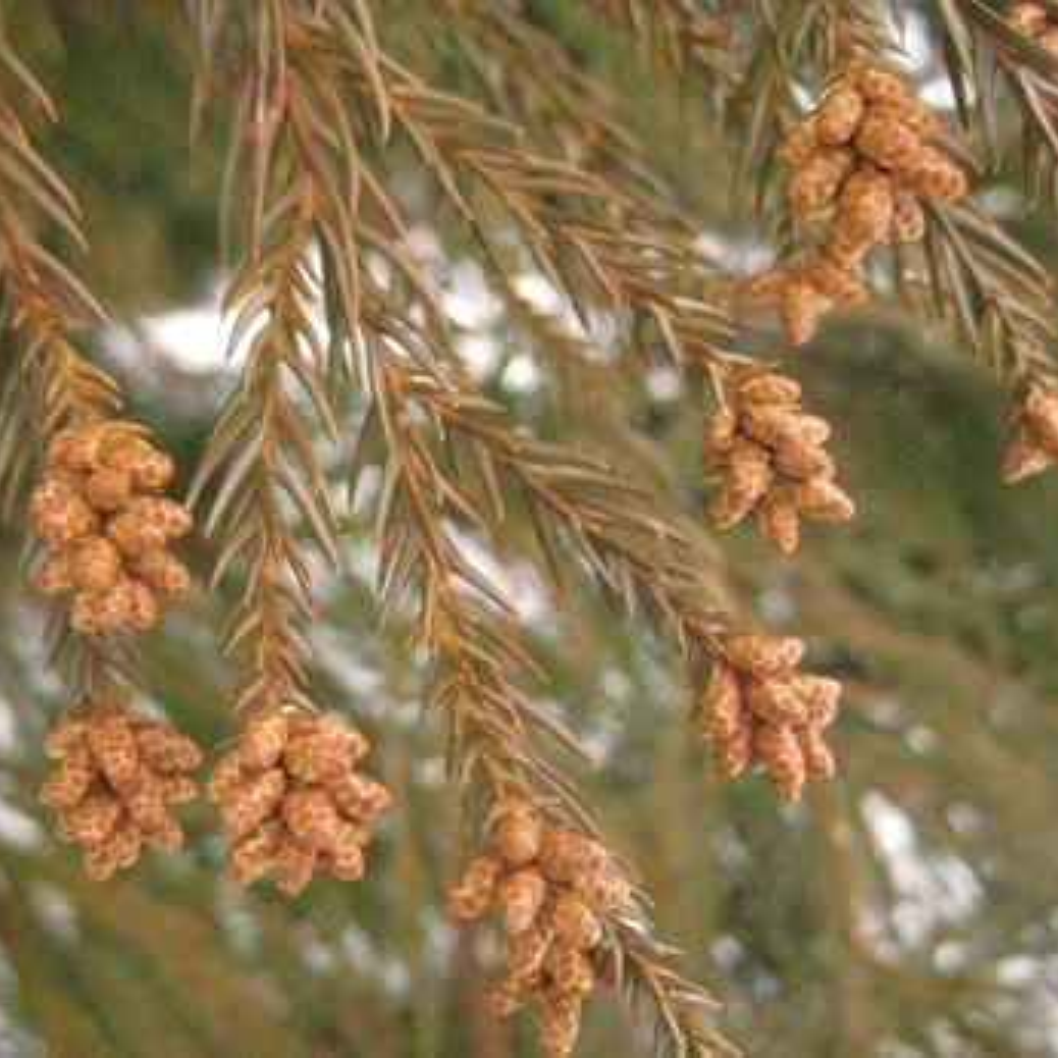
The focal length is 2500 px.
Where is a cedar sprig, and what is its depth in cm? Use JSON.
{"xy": [273, 466], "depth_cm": 26.4}
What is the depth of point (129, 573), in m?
0.255
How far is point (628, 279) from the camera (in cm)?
28.6
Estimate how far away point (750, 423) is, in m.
0.268
